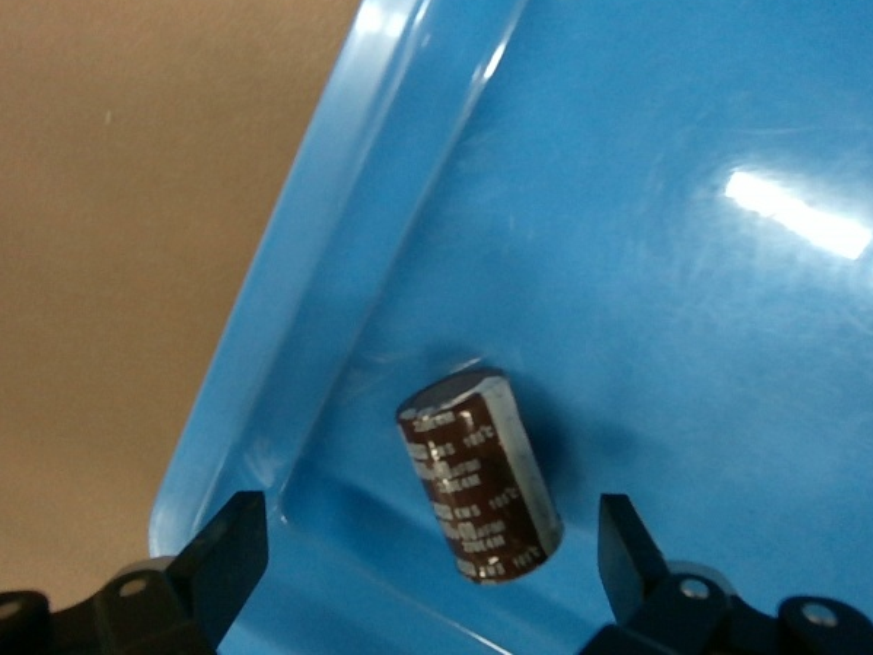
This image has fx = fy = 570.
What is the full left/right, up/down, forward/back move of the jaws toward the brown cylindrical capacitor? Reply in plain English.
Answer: To get to the brown cylindrical capacitor: 14 millimetres to the right, 23 millimetres up and 32 millimetres back.
